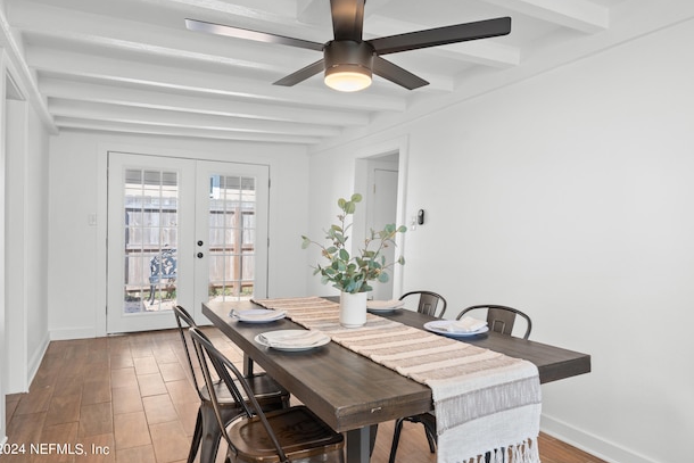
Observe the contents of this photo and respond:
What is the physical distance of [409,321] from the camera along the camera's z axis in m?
2.43

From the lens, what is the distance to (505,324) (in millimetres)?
2388

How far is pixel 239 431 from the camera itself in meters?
1.78

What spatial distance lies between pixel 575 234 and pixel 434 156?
1445 mm

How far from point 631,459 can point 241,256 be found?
4.64m

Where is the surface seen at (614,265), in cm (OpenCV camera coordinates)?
(145, 18, 252)

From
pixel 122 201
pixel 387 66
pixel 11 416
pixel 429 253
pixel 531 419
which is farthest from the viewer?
pixel 122 201

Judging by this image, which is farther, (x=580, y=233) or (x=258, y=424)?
(x=580, y=233)

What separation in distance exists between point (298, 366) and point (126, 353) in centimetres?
360

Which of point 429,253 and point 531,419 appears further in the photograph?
point 429,253

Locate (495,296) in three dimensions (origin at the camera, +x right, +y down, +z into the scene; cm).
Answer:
(104, 45, 324)

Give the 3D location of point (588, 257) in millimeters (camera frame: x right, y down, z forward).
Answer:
(1380, 149, 2648)

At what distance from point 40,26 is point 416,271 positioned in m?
3.07

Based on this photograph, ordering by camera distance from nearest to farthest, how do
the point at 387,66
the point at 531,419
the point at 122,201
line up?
1. the point at 531,419
2. the point at 387,66
3. the point at 122,201

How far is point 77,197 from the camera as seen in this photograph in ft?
16.7

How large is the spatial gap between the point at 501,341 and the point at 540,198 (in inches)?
49.6

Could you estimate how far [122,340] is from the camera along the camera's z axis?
16.6ft

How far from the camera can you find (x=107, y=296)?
528cm

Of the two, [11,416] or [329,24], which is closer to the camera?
[329,24]

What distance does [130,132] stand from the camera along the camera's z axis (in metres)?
5.17

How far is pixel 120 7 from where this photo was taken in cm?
251

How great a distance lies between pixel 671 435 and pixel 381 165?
3613 mm

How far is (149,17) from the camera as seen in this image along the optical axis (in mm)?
2635
